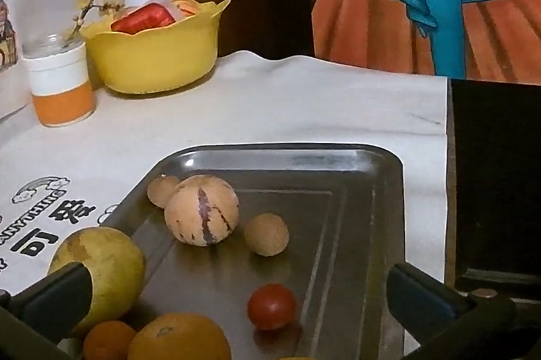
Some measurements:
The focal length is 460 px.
To approach the small brown round fruit located at 265,233 from the side facing the large yellow fruit located at 116,263, do I come in from the right or left, in the camera view?
A) right
B) left
B
Viewing this photo upside down, on which side of the small orange fruit located at 106,343 does the small brown round fruit located at 265,233 appear: right or left?
A) left
B) right
A
Which would you need a bigger bag to carry, the small brown round fruit located at 265,233 or the white-and-orange jar?
A) the white-and-orange jar
B) the small brown round fruit
A
If both were the same real size, which would look bigger in the photo: the small brown round fruit located at 265,233 or the white-and-orange jar?
A) the small brown round fruit
B) the white-and-orange jar
A
To stretch a string straight from the camera to one object, which needs the shorter string, the white-and-orange jar or the small brown round fruit located at 265,233?
A) the small brown round fruit
B) the white-and-orange jar
A
Which of the small brown round fruit located at 265,233 or the white-and-orange jar would leave less free room in a box after being packed?
A) the small brown round fruit
B) the white-and-orange jar
B
